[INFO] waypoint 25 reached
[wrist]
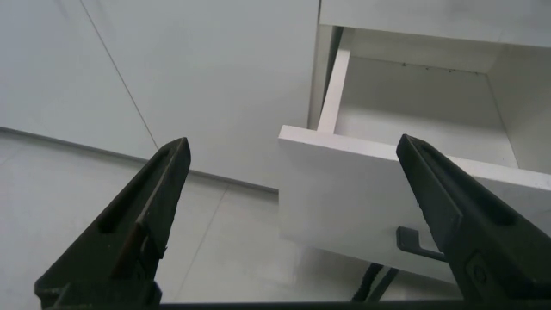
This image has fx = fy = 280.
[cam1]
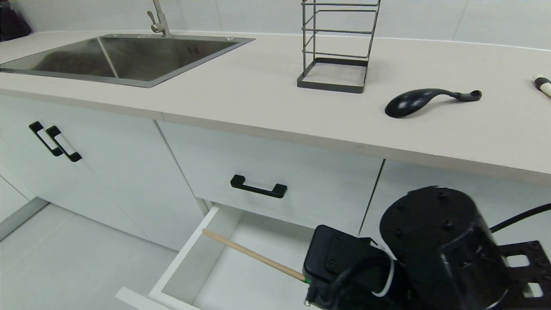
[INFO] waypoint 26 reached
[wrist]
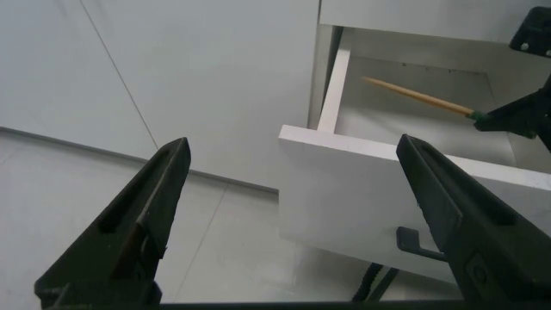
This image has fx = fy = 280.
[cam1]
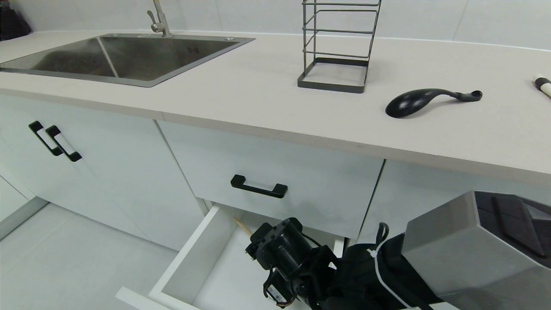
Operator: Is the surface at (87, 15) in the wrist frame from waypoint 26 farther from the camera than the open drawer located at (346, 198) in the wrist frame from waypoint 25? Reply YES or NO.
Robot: YES.
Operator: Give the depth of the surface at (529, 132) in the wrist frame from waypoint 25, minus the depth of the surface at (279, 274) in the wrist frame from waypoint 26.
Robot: -7.2 in.
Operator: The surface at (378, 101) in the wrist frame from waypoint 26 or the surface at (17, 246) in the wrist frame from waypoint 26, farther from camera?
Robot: The surface at (17, 246) in the wrist frame from waypoint 26.
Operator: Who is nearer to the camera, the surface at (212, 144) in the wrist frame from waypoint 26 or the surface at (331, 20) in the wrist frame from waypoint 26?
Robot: The surface at (331, 20) in the wrist frame from waypoint 26.
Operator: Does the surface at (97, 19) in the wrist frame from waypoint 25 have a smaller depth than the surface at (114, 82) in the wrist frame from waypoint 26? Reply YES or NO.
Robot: YES.
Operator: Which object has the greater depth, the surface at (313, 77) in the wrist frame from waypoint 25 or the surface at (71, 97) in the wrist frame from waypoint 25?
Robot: The surface at (71, 97) in the wrist frame from waypoint 25.
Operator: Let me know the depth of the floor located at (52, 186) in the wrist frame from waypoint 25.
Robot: 29.2 in.
